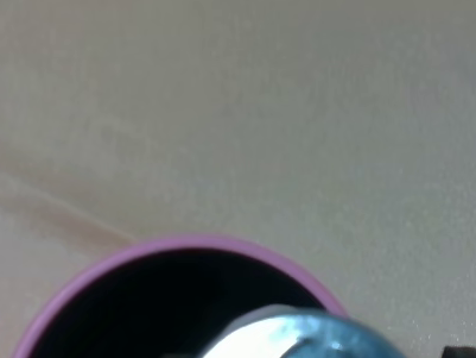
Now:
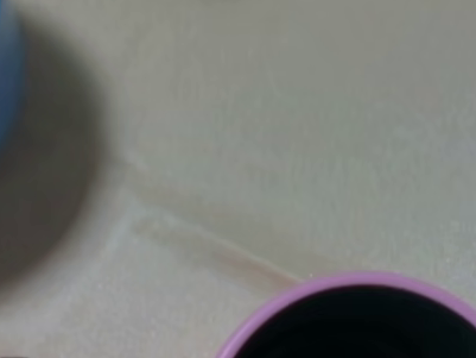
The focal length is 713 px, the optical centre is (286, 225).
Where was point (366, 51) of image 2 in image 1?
[232, 20]
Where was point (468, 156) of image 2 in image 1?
[331, 128]
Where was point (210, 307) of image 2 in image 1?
[53, 277]
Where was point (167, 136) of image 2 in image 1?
[15, 99]
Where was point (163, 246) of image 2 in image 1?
[4, 214]
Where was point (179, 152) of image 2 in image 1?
[28, 117]
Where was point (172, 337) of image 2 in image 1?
[10, 307]
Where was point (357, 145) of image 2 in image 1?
[219, 115]
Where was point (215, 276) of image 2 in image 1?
[60, 245]
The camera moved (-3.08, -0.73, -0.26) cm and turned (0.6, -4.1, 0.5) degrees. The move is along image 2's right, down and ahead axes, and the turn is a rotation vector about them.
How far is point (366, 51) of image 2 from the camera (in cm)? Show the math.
Same point in image 1: (232, 20)
Lens distortion: small
Corrected for the turn = (232, 20) rotated by (-0.6, 4.1, -0.5) degrees = (281, 29)
Disparity in x = 281 − 366 = -85 px
Pixels from centre = 281 − 286 = -5 px
Depth = (focal length × move right − pixels from centre × move ahead) ÷ disparity = (713 × (-3.08) − (-5) × (-0.26)) ÷ (-85) = (-2196.04 − 1.3) ÷ (-85) = -2197.34 ÷ (-85) = 25.9 cm
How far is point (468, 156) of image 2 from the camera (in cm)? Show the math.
Same point in image 1: (331, 128)
Lens distortion: small
Corrected for the turn = (331, 128) rotated by (-0.6, 4.1, -0.5) degrees = (382, 134)
Disparity in x = 382 − 468 = -86 px
Pixels from centre = 382 − 286 = 96 px
Depth = (focal length × move right − pixels from centre × move ahead) ÷ disparity = (713 × (-3.08) − 96 × (-0.26)) ÷ (-86) = (-2196.04 − (-24.96)) ÷ (-86) = -2171.08 ÷ (-86) = 25.2 cm
